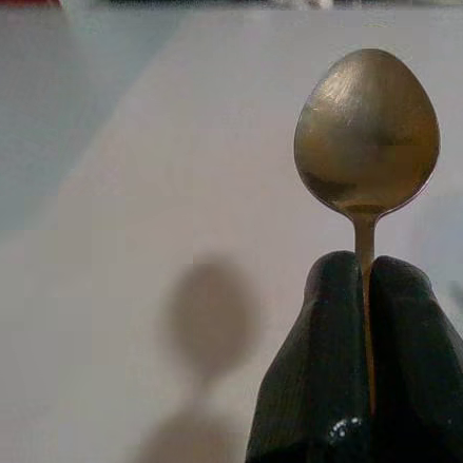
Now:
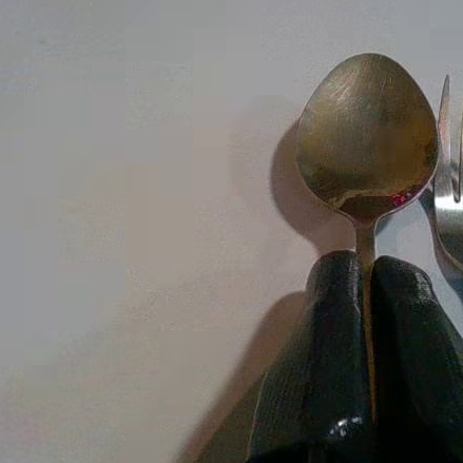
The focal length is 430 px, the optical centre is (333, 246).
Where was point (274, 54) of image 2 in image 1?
hidden
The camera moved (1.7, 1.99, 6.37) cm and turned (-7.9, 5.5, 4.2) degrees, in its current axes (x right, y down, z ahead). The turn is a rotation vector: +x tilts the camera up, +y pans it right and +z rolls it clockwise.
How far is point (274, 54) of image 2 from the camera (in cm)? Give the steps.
Same point in image 1: hidden, so can't triangulate
Depth by eye ~ 16.3 cm
